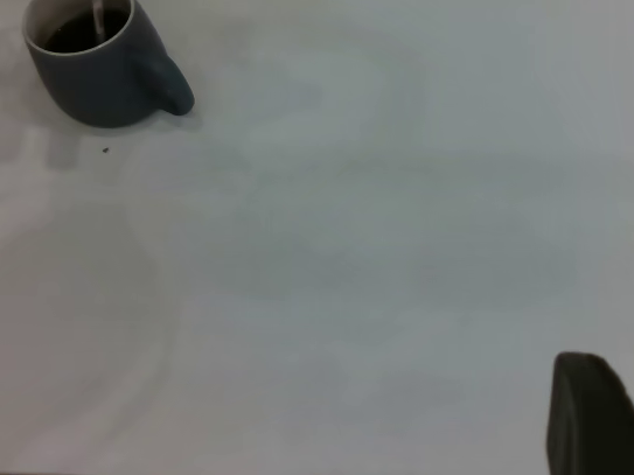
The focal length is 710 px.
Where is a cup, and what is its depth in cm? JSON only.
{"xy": [112, 84], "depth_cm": 53.5}
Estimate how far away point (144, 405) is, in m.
0.470
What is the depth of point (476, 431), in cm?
46.2
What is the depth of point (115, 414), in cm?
46.7
